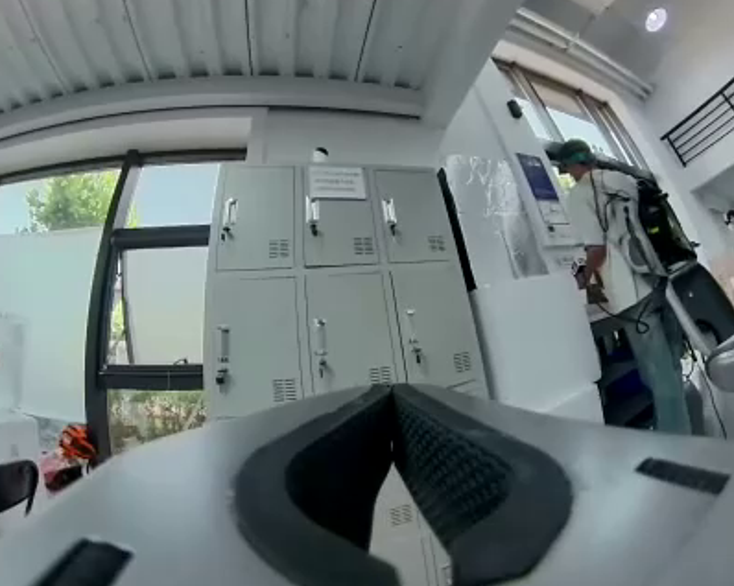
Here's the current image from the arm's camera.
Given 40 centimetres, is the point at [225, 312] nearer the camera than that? no
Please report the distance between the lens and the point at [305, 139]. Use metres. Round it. 1.50
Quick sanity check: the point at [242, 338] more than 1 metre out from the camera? no
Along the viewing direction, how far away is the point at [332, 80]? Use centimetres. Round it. 154
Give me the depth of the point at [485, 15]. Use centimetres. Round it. 92
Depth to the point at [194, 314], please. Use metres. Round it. 1.44
